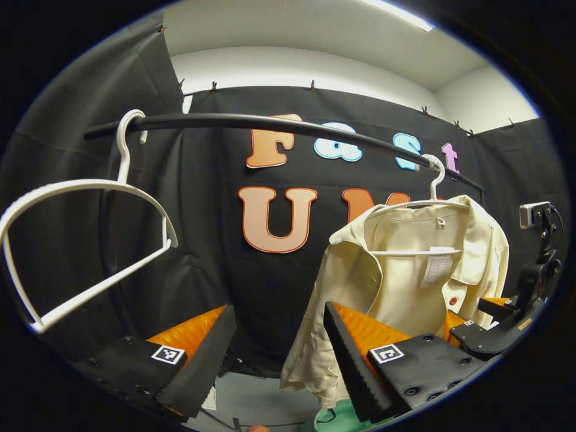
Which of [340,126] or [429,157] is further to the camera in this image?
[340,126]

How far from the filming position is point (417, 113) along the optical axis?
0.87 meters

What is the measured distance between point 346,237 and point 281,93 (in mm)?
977

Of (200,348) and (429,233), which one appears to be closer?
(200,348)

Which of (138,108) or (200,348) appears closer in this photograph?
(200,348)

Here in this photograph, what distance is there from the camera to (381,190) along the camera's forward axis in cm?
79.4

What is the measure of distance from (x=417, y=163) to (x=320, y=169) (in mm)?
587

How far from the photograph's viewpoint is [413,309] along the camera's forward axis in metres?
0.26

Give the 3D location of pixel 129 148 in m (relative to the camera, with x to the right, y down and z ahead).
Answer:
(-0.494, -0.244, 0.414)

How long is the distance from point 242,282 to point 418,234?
790 millimetres

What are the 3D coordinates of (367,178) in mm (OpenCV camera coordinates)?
(363, -193, 807)

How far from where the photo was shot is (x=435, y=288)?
25.6cm

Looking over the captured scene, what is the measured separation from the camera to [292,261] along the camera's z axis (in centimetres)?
83.0

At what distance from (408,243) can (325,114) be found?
854 mm

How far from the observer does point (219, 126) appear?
16.7cm

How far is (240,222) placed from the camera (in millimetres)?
834

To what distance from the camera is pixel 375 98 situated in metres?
0.87
